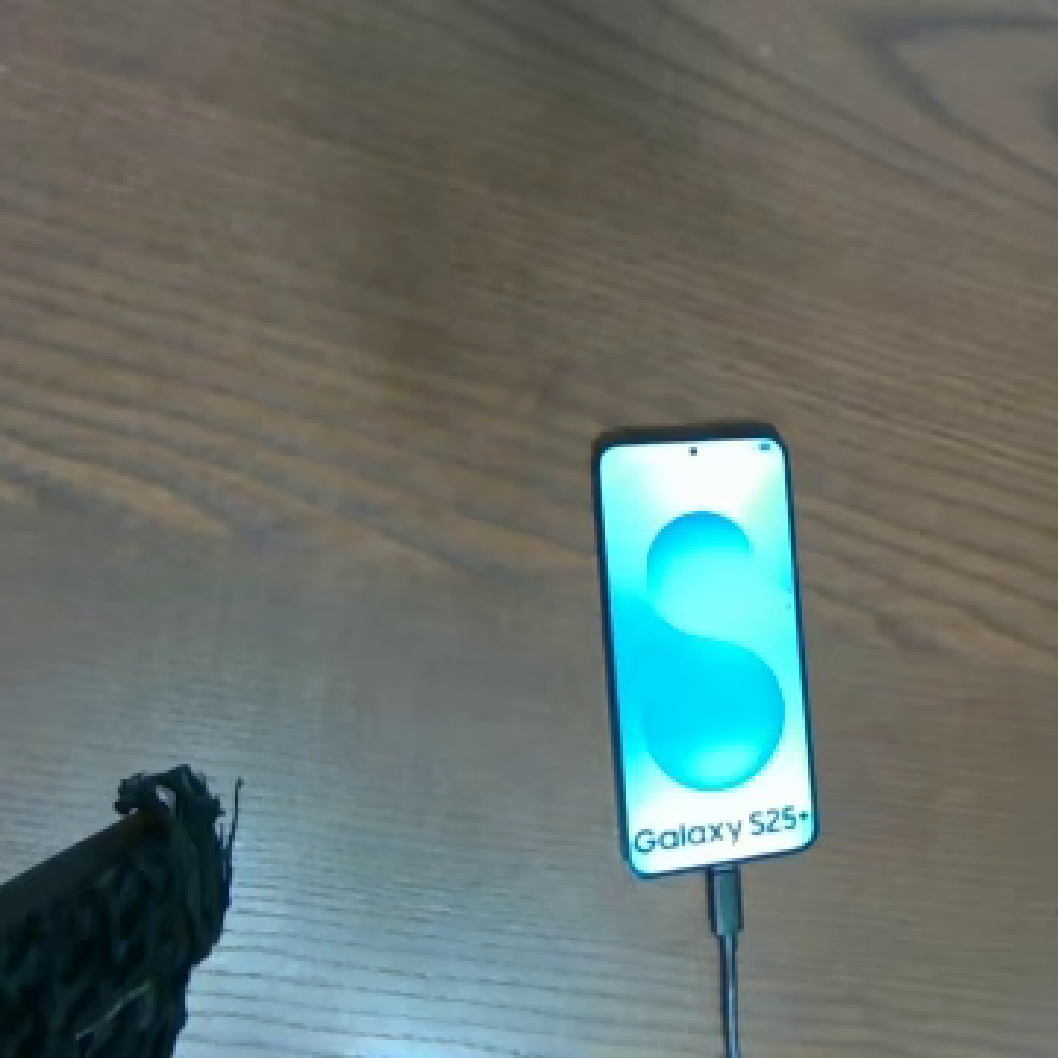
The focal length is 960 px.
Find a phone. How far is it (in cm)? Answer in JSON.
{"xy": [692, 483], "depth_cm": 35.5}
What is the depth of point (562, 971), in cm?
34.1
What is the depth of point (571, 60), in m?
0.360
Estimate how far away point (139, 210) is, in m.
0.315
